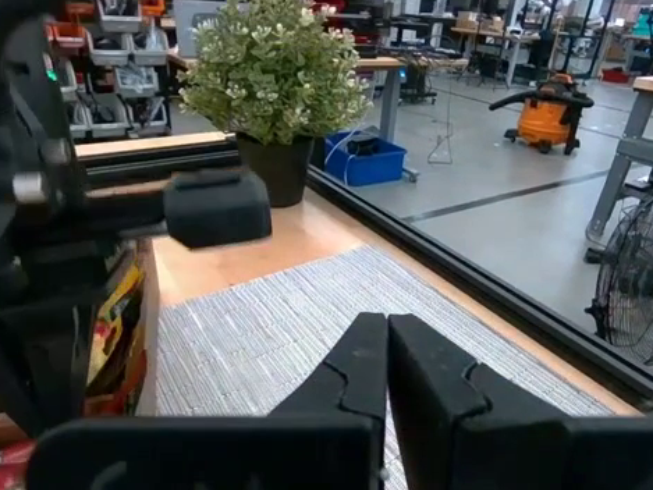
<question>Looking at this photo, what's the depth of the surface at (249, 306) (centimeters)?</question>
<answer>35 centimeters</answer>
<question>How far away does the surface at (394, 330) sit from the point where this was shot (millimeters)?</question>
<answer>91 millimeters</answer>
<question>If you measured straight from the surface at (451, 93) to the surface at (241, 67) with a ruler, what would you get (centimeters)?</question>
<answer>532 centimeters</answer>
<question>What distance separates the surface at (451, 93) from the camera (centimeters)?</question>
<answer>524 centimeters</answer>
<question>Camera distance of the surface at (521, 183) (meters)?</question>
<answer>3.11 meters</answer>
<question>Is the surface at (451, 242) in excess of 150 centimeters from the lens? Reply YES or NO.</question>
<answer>YES</answer>
